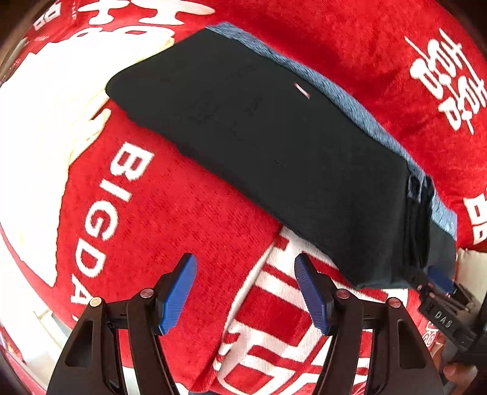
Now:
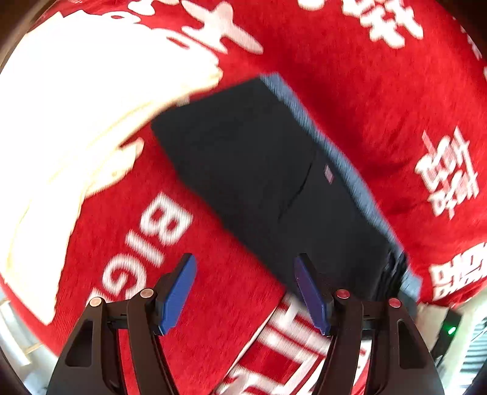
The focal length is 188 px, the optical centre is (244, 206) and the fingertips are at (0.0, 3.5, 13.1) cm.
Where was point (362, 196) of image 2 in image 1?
[357, 112]
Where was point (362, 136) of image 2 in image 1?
[338, 54]
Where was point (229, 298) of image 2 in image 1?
[207, 232]
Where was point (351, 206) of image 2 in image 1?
[343, 121]
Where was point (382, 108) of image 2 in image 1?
[347, 20]
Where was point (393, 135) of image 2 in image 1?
[371, 45]
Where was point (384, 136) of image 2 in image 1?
[362, 48]
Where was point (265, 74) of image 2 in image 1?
[213, 24]
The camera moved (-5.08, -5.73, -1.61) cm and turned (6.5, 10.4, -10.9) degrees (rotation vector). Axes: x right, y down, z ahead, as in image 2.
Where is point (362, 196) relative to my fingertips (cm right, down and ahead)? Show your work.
Match in image 1: (357, 112)
Lens distortion: too large to triangulate
Depth by eye ~ 25.2 cm
Right of the camera ~ 18.6 cm
Down from the camera ~ -1.6 cm
From the fingertips = (right, down, depth) - fingertips = (18.6, -1.6, 25.2) - (0.0, 3.5, 13.1) = (18.6, -5.1, 12.1) cm
Would closing now pinch that exact spot? no
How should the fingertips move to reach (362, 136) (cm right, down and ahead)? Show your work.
Match in image 1: (338, 54)
Lens distortion: too large to triangulate
Depth by eye ~ 22.9 cm
Right of the camera ~ 17.9 cm
Down from the camera ~ -10.5 cm
From the fingertips = (right, down, depth) - fingertips = (17.9, -10.5, 22.9) - (0.0, 3.5, 13.1) = (17.9, -14.0, 9.8) cm
Would closing now pinch that exact spot? no
